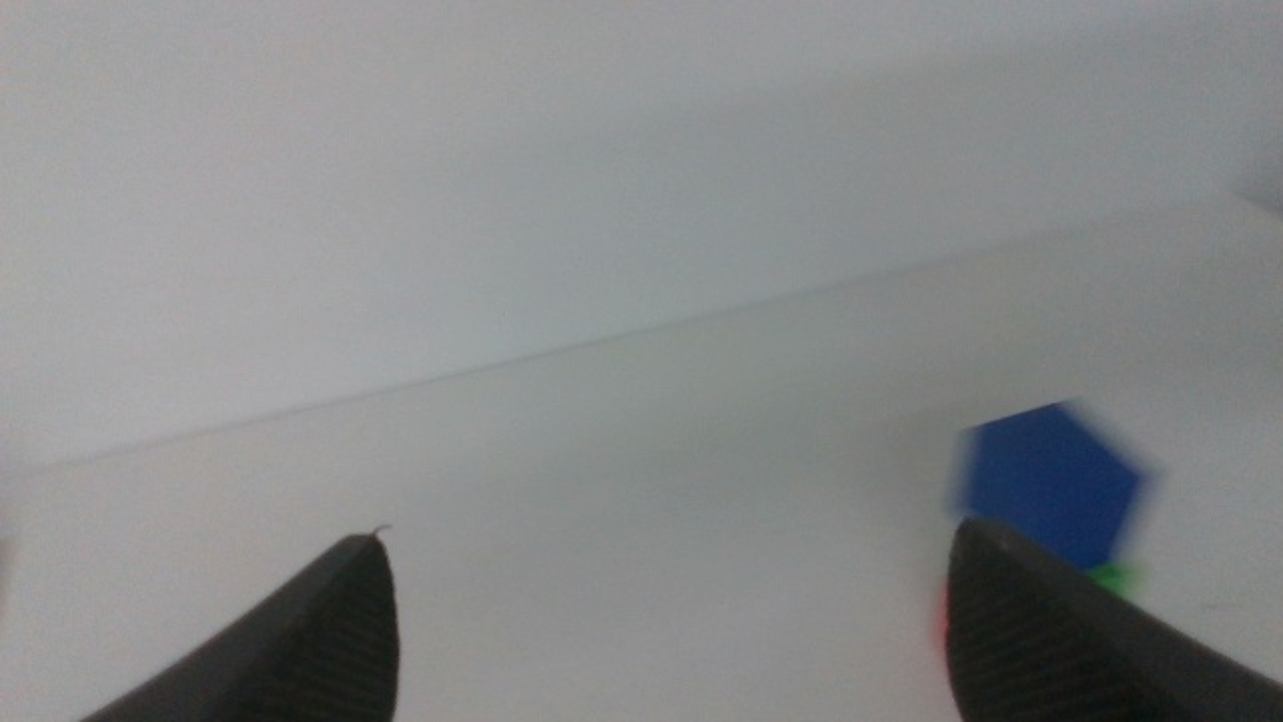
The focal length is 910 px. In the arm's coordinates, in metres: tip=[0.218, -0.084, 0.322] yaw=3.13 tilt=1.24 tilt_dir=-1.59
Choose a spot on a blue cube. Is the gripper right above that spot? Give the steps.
Blue cube: pixel (1049, 480)
Spot straight below the gripper: below the picture
Gap right in the picture ≈ 0.165 m
Gap up in the picture ≈ 0.184 m
Picture right, in the arm's axes = (cos(yaw), sin(yaw)) = (cos(3.13), sin(3.13)) = (-1.000, 0.012)
Picture up, in the arm's axes = (-sin(yaw), cos(yaw)) = (-0.012, -1.000)
Move = gap right × picture right + gap up × picture up = 0.165 × (-1.000, 0.012) + 0.184 × (-0.012, -1.000) = (-0.167, -0.182) m
Goal = tip + move = (0.218, -0.084) + (-0.167, -0.182) = (0.051, -0.266) m
Distance to move = √((-0.167)² + (-0.182)²) = 0.247 m
Lined up (within 0.02 m)? 0.247 ≥ 0.02, so no
